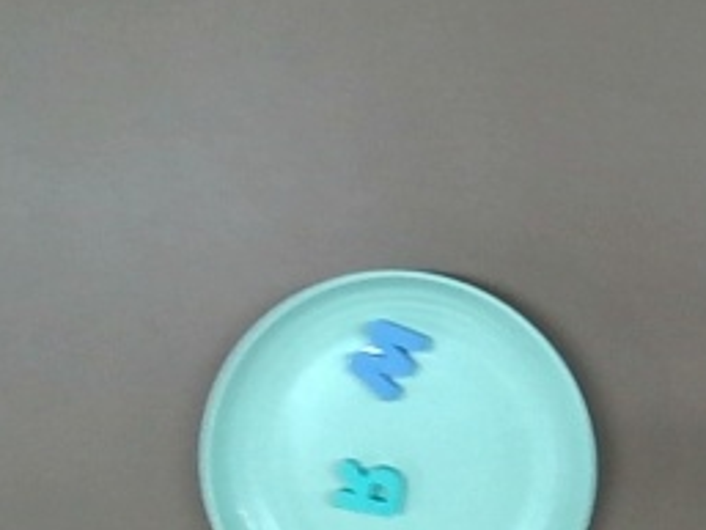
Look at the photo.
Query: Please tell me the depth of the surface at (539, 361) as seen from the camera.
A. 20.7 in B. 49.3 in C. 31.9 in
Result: A
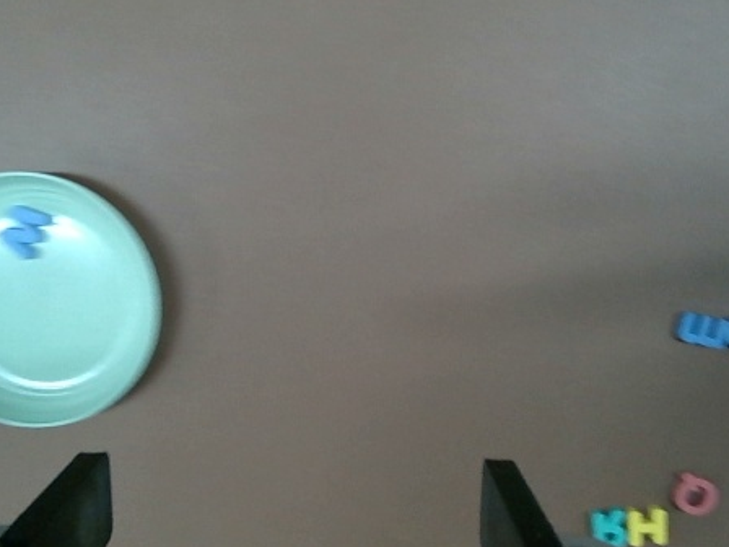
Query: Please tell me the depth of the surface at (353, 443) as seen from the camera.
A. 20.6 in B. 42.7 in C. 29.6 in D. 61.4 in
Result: A
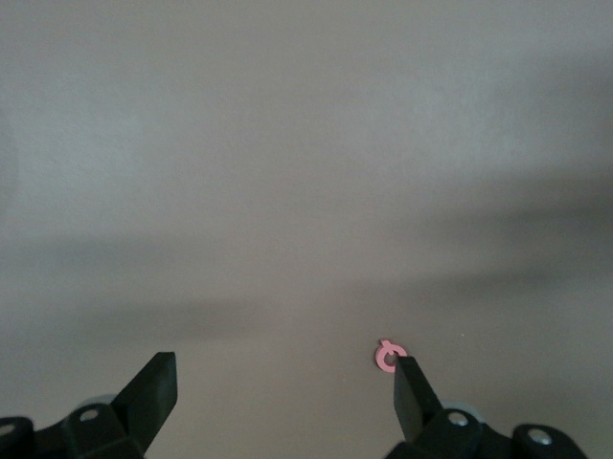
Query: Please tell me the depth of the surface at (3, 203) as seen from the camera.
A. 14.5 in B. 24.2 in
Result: A
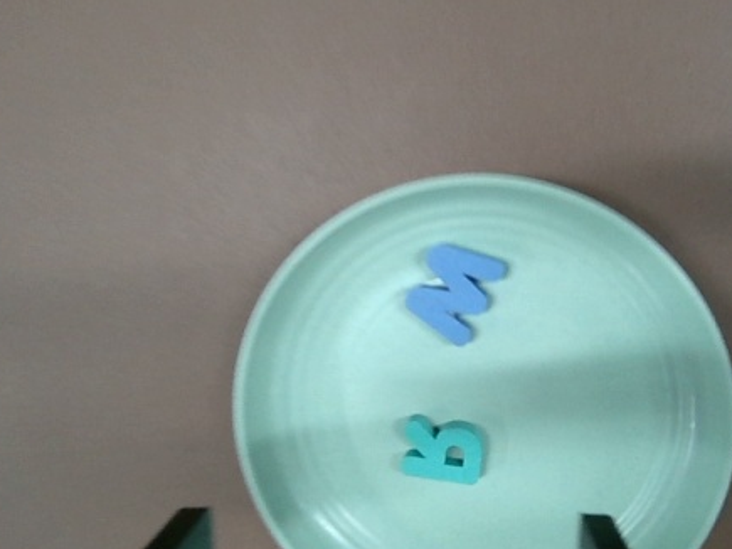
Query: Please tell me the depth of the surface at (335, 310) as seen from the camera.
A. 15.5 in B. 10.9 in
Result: B
